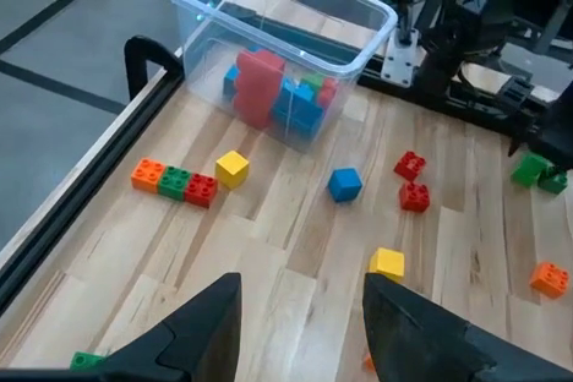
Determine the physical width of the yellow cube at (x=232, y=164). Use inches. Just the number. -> 1.5
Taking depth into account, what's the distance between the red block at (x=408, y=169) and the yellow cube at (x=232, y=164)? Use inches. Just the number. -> 9.7
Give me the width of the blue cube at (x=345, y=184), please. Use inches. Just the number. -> 1.6
